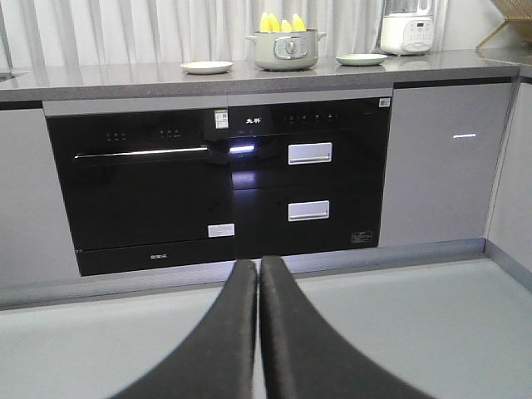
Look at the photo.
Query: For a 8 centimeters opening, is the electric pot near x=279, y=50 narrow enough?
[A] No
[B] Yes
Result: [A]
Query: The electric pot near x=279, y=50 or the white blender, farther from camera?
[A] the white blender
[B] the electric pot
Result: [A]
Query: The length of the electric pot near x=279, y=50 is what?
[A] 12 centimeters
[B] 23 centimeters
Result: [B]
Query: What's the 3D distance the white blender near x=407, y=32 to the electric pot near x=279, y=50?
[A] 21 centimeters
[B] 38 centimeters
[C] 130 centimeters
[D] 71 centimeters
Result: [D]
